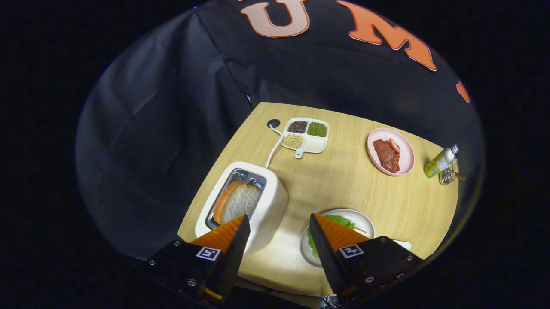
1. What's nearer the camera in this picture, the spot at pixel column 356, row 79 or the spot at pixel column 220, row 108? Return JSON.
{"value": "spot at pixel column 356, row 79"}
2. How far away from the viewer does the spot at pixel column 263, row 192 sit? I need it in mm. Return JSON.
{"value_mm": 236}
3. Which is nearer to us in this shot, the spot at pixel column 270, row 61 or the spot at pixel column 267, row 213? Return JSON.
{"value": "spot at pixel column 267, row 213"}
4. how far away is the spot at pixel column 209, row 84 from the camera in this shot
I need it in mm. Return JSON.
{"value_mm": 633}
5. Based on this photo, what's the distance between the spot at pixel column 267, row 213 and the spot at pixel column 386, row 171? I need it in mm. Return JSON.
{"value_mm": 371}
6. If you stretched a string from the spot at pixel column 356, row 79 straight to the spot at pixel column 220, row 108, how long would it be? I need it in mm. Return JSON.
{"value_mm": 772}
